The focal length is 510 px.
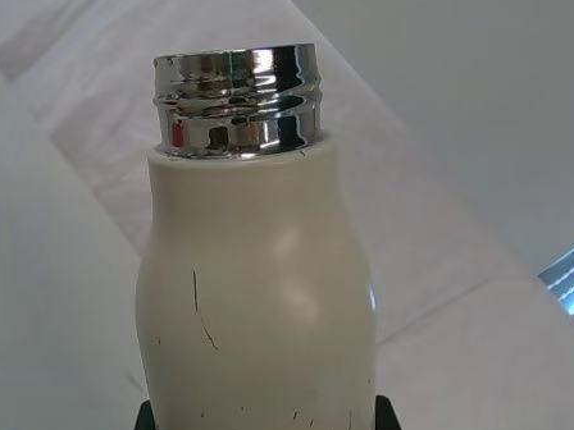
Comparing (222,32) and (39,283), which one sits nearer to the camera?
(39,283)

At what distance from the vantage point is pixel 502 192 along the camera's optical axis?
30.02 inches

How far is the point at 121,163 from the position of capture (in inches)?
23.89

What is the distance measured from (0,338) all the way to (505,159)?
696 mm

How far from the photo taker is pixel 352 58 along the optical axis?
81.1 centimetres

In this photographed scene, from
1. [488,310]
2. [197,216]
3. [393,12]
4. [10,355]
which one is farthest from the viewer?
[393,12]

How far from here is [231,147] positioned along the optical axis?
0.12 metres

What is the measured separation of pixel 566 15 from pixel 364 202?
0.43 m

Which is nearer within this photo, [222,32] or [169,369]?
[169,369]

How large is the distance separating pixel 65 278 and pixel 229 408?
0.983 ft

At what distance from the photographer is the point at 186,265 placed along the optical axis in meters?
0.12

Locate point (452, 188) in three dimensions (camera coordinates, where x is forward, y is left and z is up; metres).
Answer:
(0.549, -0.173, 0.027)

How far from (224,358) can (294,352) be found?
0.057 ft

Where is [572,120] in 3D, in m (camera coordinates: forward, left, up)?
(0.738, -0.393, 0.129)

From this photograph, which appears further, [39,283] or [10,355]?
[39,283]

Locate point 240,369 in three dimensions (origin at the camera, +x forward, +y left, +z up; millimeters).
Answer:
(124, 12, -39)

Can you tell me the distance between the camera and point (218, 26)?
1.961ft

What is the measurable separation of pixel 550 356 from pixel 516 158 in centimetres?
32.6

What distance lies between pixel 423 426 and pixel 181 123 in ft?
1.69

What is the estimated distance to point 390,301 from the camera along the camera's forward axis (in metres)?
0.55

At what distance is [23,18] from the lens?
24.91 inches

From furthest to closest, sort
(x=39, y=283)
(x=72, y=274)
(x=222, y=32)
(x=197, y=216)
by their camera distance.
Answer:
(x=222, y=32)
(x=72, y=274)
(x=39, y=283)
(x=197, y=216)

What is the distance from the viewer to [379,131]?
0.56m
